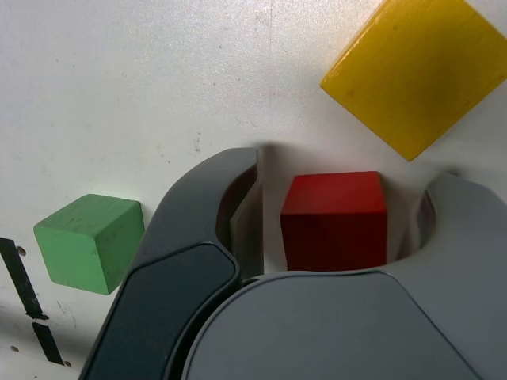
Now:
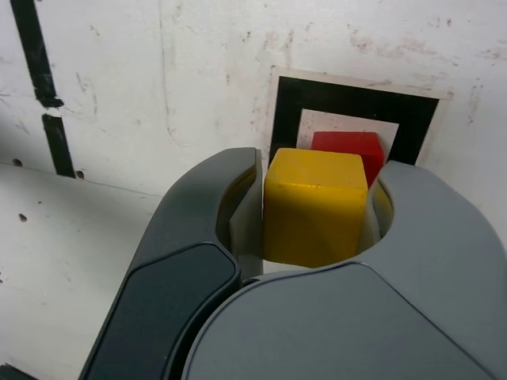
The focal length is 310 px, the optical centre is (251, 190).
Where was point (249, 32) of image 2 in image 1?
hidden
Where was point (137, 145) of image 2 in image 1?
hidden
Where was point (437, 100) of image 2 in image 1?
hidden
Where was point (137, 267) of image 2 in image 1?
on the gripper
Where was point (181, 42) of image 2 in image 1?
hidden
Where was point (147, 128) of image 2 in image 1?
hidden
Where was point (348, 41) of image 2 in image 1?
hidden
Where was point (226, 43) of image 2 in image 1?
hidden
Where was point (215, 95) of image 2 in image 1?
hidden
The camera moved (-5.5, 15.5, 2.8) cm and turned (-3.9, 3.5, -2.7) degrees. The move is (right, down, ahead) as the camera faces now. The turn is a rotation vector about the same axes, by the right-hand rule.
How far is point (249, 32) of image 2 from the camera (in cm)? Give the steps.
Match in image 1: hidden, so can't triangulate
Estimated depth ~ 18.5 cm
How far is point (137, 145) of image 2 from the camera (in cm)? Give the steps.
Match in image 1: hidden, so can't triangulate
Estimated depth ~ 24.3 cm
